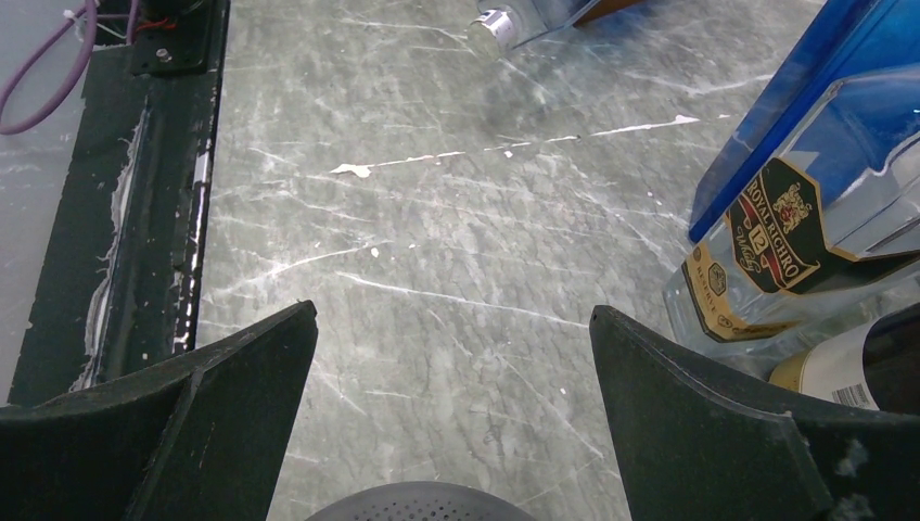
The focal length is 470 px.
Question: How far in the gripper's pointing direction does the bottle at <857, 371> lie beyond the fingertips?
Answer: 2.0 cm

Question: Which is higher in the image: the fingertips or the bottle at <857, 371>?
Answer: the fingertips

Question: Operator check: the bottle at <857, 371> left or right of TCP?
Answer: right

